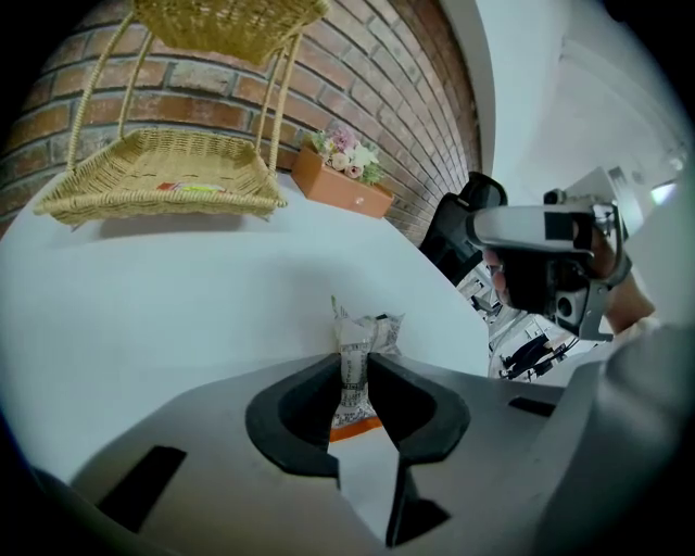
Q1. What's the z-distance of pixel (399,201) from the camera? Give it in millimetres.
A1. 779 millimetres

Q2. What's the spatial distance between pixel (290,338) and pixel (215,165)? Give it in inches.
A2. 11.1 inches

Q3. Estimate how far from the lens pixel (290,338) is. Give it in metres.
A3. 0.113 metres

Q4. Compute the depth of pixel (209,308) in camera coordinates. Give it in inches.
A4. 3.7 inches

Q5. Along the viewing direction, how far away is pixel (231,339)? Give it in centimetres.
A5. 9.0 centimetres

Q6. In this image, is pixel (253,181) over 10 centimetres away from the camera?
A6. yes

